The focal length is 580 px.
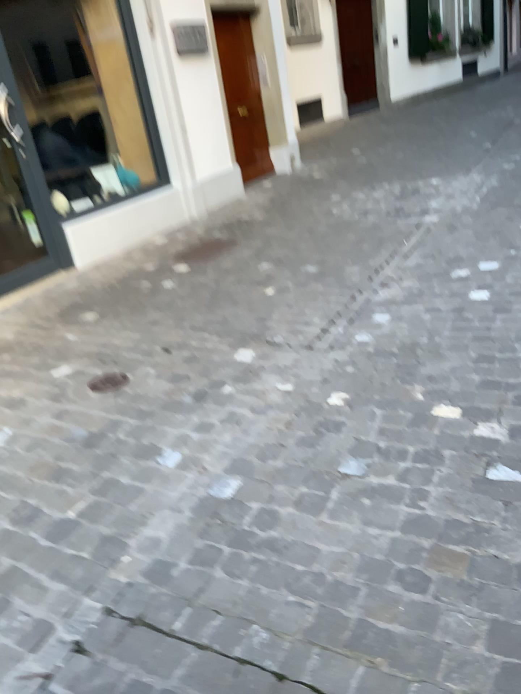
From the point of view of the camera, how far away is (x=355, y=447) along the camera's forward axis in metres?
2.03

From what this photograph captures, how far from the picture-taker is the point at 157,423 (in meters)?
2.39

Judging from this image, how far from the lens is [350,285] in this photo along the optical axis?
11.3 feet

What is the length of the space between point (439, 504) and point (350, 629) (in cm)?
48

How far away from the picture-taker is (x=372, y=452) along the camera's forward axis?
1983 millimetres

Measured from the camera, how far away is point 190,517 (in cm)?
185

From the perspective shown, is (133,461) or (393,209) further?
(393,209)

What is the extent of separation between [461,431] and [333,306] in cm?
134

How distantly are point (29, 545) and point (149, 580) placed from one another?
1.51 ft

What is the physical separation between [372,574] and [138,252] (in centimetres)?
366

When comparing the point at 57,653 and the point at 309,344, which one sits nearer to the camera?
the point at 57,653

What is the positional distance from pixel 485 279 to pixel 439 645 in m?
2.24

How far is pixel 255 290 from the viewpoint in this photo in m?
3.58

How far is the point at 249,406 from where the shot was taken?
2406 millimetres

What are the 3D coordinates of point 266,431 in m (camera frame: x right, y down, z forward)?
(0.03, 0.35, 2.23)

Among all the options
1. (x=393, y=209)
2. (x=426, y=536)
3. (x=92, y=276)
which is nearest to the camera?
(x=426, y=536)

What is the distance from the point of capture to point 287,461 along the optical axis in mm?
2033

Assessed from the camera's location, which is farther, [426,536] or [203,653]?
[426,536]

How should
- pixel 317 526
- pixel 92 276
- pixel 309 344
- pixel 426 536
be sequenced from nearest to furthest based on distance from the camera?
pixel 426 536 → pixel 317 526 → pixel 309 344 → pixel 92 276

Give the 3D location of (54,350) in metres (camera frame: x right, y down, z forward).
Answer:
(-1.13, 0.06, 3.21)

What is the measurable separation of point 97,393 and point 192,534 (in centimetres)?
110

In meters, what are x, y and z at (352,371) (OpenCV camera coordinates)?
(0.41, 0.14, 2.52)

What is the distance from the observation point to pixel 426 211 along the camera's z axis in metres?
4.53
